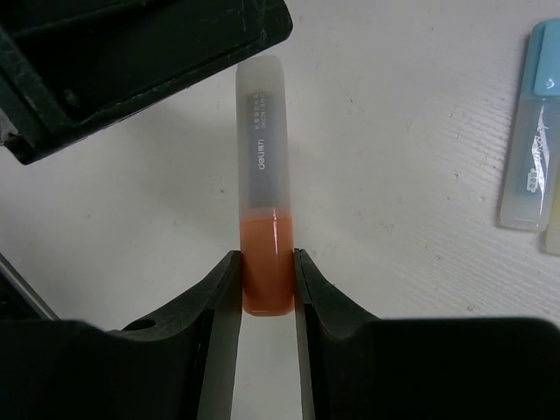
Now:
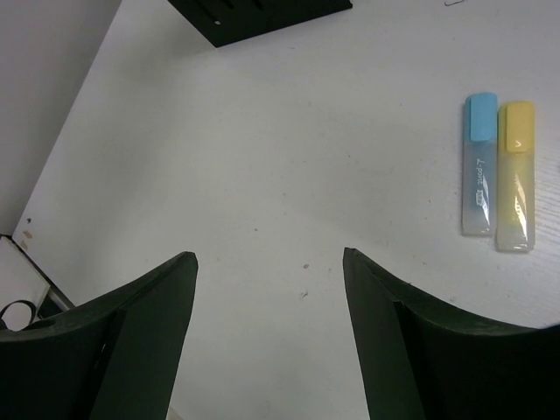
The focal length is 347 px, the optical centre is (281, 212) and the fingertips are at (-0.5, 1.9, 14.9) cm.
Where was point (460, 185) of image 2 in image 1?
[503, 157]
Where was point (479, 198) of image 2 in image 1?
[533, 181]
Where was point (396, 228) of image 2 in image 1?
[407, 208]
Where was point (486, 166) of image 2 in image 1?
[548, 135]
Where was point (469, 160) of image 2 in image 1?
[524, 123]
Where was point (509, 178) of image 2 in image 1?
out of view
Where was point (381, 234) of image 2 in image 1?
[385, 213]
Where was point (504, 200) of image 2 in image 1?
out of view
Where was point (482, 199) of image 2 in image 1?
[536, 184]
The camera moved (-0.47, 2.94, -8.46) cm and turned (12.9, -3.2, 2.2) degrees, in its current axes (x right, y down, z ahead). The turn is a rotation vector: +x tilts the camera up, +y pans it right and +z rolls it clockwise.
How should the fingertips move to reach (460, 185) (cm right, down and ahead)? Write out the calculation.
Match in image 1: (503, 157)
Lens distortion: small
Corrected for the turn = (503, 157) rotated by (-12.9, 3.2, -2.2) degrees = (527, 226)
Disparity in x = 527 − 460 = 67 px
Pixels from centre = 527 − 281 = 246 px
Depth = (focal length × move right − pixels from centre × move ahead) ÷ disparity = (347 × (-0.47) − 246 × (-8.46)) ÷ 67 = (-163.09 − (-2081.16)) ÷ 67 = 1918.07 ÷ 67 = 28.6 cm
Right of the camera = (x − centre x) × depth ÷ focal length = (460 − 281) × 28.6 ÷ 347 = 14.8 cm
Down from the camera = (y − centre y) × depth ÷ focal length = (185 − 212) × 28.6 ÷ 347 = -2.2 cm
From the fingertips = (right, down, depth) − fingertips = (14.8, -2.2, 28.6) − (-0.5, 1.9, 14.9) = (15.3, -4.1, 13.7) cm
Would the fingertips close on that exact spot? no
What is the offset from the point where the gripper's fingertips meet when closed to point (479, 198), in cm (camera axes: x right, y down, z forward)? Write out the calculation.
Match in image 1: (533, 181)
Lens distortion: small
Corrected for the turn = (533, 181) rotated by (-12.9, 3.2, -2.2) degrees = (565, 249)
Disparity in x = 565 − 479 = 86 px
Pixels from centre = 565 − 281 = 284 px
Depth = (focal length × move right − pixels from centre × move ahead) ÷ disparity = (347 × (-0.47) − 284 × (-8.46)) ÷ 86 = (-163.09 − (-2402.64)) ÷ 86 = 2239.55 ÷ 86 = 26.0 cm
Right of the camera ≈ 15.0 cm
Down from the camera ≈ -1.1 cm
From the fingertips = (right, down, depth) − fingertips = (15.0, -1.1, 26.0) − (-0.5, 1.9, 14.9) = (15.5, -3.0, 11.1) cm
Would the fingertips close on that exact spot? no
